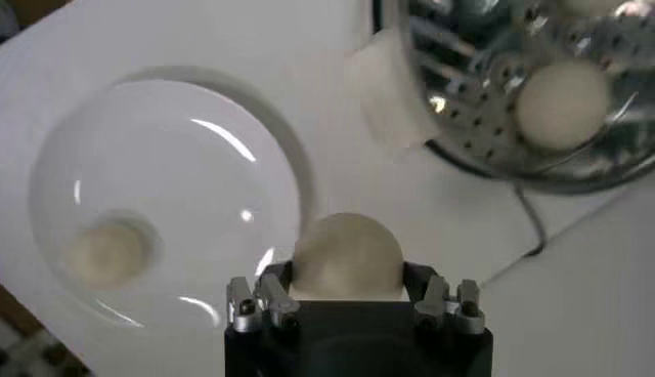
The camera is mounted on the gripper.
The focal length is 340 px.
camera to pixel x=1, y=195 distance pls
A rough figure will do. 0.40 m.
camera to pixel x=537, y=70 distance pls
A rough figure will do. 0.31 m.
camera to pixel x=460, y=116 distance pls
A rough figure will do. 0.31 m.
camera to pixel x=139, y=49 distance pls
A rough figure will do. 0.39 m.
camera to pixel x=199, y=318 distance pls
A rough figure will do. 0.47 m.
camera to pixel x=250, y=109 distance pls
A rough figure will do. 0.42 m.
